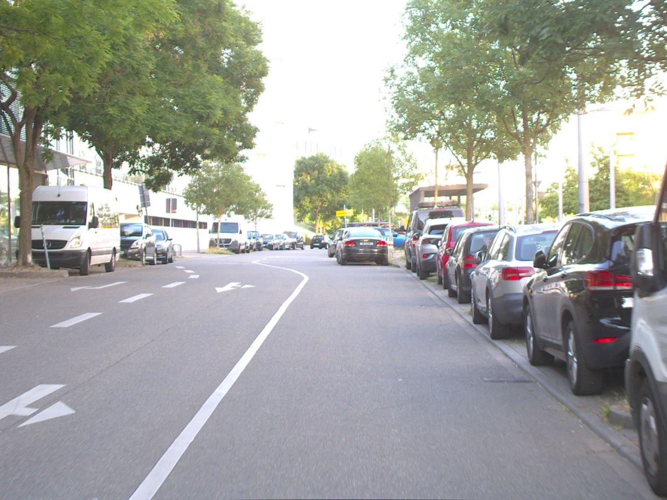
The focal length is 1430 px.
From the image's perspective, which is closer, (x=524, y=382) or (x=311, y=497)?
(x=311, y=497)

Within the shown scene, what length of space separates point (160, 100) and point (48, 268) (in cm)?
515

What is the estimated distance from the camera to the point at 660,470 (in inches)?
318

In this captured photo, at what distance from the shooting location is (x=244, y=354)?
16.7m

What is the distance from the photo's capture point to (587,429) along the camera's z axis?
11.0 m

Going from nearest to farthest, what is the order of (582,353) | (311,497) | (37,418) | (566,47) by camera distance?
(311,497)
(566,47)
(37,418)
(582,353)

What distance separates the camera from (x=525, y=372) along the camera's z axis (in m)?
14.9

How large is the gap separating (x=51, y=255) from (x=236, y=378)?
25.7 meters

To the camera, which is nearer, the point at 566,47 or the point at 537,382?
the point at 566,47

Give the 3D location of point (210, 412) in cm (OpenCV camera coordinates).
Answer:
(-101, 132, 1171)

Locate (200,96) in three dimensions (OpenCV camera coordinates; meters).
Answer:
(-3.44, -3.95, 36.96)

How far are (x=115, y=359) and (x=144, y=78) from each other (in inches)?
699

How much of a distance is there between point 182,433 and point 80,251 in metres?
29.1

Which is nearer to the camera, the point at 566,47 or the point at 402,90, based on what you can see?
the point at 566,47

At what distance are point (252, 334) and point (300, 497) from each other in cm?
1119

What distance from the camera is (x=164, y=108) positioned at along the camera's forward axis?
36073mm

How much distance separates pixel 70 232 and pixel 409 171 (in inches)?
1504

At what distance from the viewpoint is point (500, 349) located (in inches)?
694

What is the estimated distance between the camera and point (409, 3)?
119 ft

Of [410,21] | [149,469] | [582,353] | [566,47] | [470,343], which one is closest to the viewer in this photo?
[149,469]

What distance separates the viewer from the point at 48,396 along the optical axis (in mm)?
12679

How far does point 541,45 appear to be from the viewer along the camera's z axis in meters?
10.2

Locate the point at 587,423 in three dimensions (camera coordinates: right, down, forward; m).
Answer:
(2.01, 1.36, 11.27)
